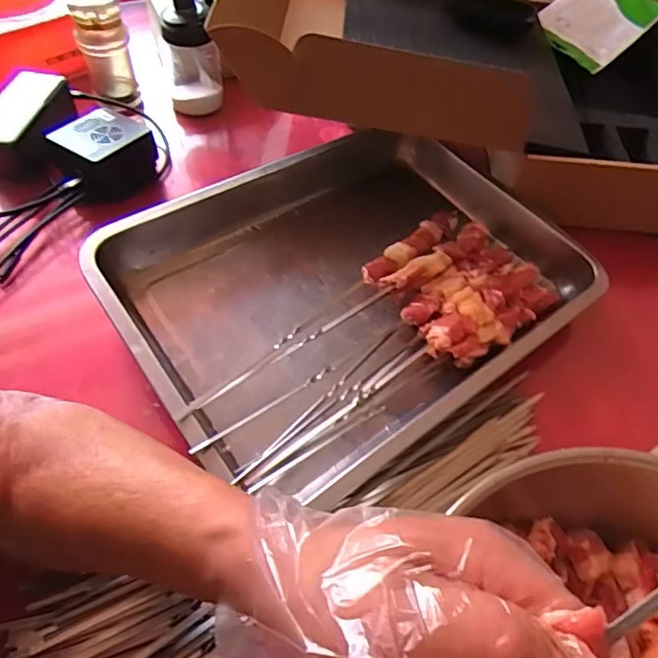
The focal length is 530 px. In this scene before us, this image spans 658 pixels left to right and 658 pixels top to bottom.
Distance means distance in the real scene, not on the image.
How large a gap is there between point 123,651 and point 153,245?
30.2cm

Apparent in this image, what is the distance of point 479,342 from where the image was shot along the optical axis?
434mm

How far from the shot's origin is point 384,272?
18.84 inches

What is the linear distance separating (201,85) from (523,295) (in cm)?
44.8

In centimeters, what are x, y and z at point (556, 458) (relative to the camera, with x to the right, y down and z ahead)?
(13.0, 7.3, 30.3)

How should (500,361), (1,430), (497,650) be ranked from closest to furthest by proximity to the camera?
(497,650)
(1,430)
(500,361)

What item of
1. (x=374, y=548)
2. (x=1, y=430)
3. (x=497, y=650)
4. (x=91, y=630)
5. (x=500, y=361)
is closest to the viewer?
(x=497, y=650)

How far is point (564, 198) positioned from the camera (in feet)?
1.78

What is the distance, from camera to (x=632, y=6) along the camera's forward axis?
67.1 cm

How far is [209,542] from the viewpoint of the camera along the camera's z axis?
0.23m

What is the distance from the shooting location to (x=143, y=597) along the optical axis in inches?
13.16

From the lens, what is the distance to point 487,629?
0.17 meters

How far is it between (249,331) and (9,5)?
52.5cm

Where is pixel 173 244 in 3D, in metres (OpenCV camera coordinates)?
(-0.140, -0.077, 0.476)

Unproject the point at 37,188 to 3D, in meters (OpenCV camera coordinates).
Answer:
(-0.295, -0.142, 0.532)

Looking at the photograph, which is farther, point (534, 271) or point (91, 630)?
point (534, 271)

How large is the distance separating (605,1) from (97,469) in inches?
31.62

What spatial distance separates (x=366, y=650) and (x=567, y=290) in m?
0.41

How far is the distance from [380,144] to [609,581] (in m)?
0.44

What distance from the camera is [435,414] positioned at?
0.37m

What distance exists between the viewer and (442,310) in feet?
1.49

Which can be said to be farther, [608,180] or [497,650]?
[608,180]

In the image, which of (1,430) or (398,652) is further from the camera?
(1,430)
